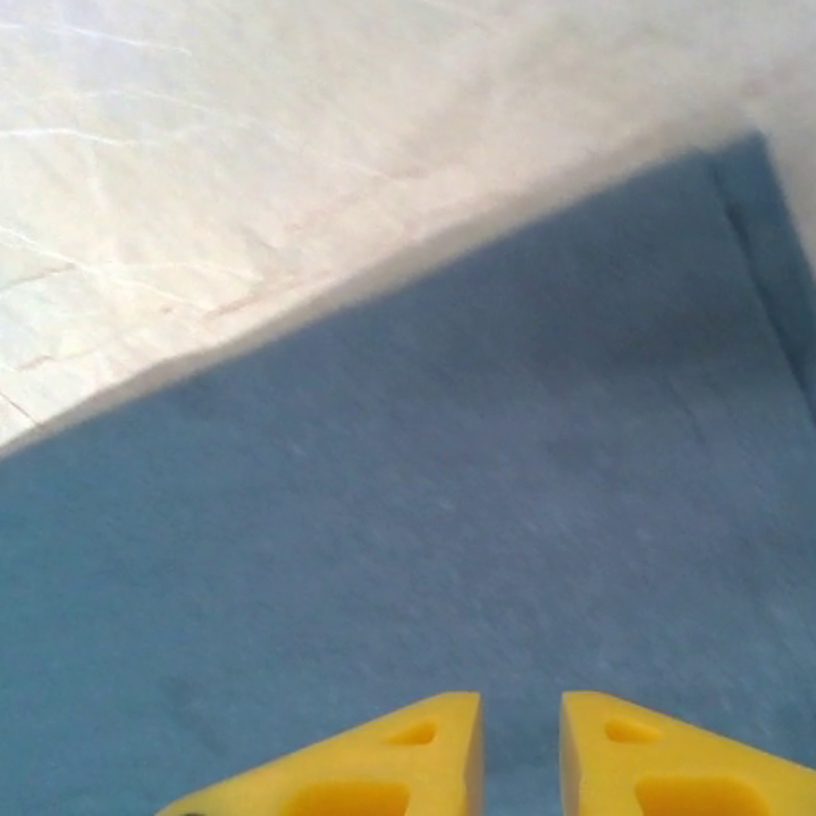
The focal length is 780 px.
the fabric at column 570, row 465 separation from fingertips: 6 cm
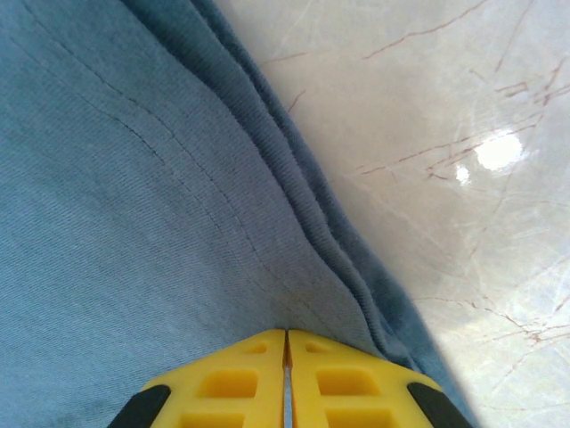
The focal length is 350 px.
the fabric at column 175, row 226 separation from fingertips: 4 cm
